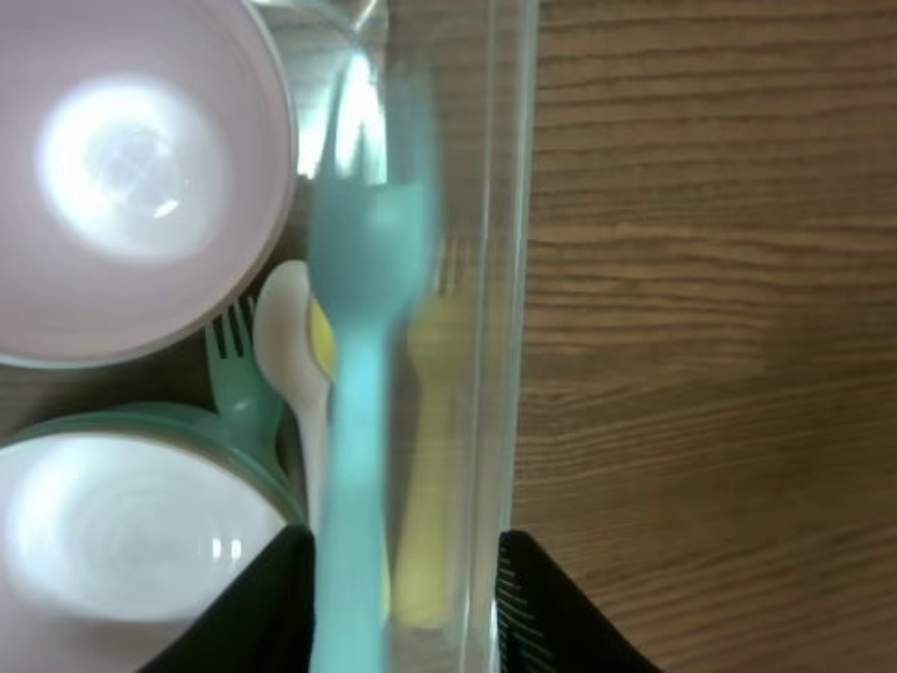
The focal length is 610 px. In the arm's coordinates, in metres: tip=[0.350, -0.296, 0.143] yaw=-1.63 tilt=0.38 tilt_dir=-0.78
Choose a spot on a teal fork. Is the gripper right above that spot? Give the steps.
Teal fork: pixel (247, 399)
Going straight down, the gripper lands at: (313, 365)
Offset right in the picture: about -0.024 m
Offset up in the picture: about -0.013 m
Picture right, in the arm's axes = (cos(yaw), sin(yaw)) = (cos(-1.63), sin(-1.63)) = (-0.059, -0.998)
Picture up, in the arm's axes = (-sin(yaw), cos(yaw)) = (0.998, -0.059)
Move = offset right * picture right + offset up * picture up = -0.024 * (-0.059, -0.998) + (-0.013) * (0.998, -0.059) = (-0.012, 0.025) m
New position = tip + move = (0.350, -0.296) + (-0.012, 0.025) = (0.338, -0.271) m
Length of the move = sqrt((-0.012)^2 + 0.025^2) = 0.028 m
Lined up (within 0.02 m)? 0.028 >= 0.02, so no
